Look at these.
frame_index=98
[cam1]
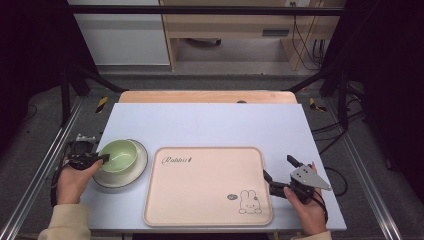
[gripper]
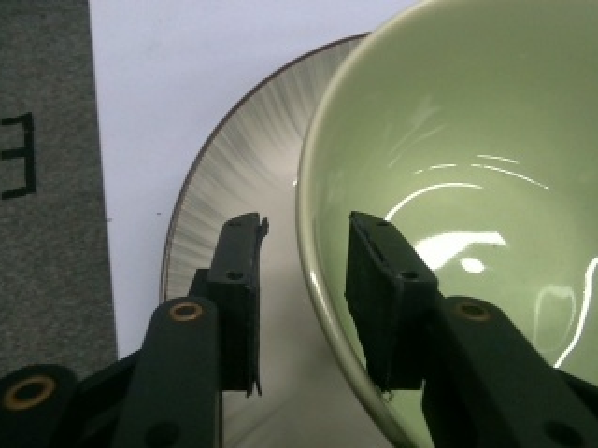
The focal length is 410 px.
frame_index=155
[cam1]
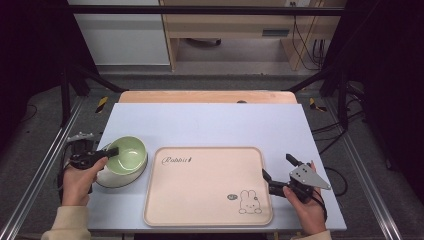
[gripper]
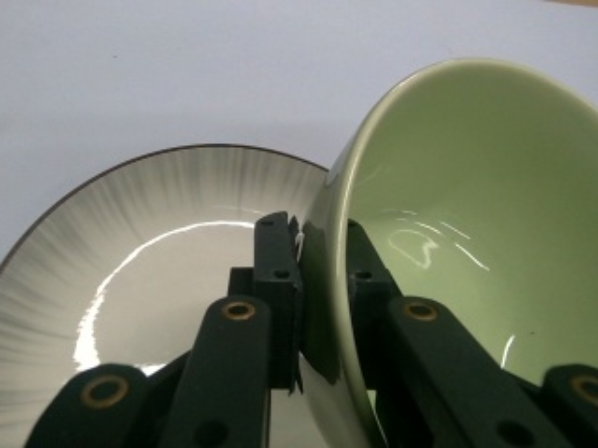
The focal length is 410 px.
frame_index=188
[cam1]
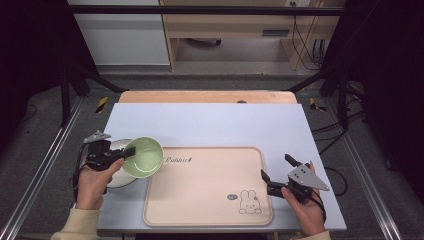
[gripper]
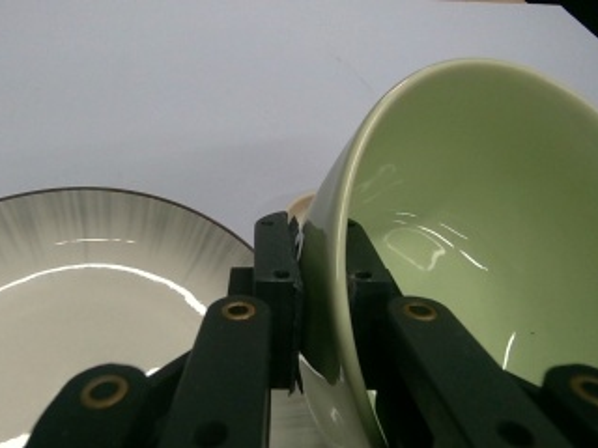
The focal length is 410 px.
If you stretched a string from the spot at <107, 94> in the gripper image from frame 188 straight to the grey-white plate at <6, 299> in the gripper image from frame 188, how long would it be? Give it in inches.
5.5 inches
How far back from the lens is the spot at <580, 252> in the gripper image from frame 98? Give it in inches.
5.6 inches
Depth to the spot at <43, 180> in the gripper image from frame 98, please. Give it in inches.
33.5 inches
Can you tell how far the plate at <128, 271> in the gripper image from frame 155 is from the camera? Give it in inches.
6.2 inches
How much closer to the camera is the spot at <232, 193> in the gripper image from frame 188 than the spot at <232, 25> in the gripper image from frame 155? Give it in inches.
1.4 inches
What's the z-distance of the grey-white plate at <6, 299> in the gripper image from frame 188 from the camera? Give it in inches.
6.1 inches
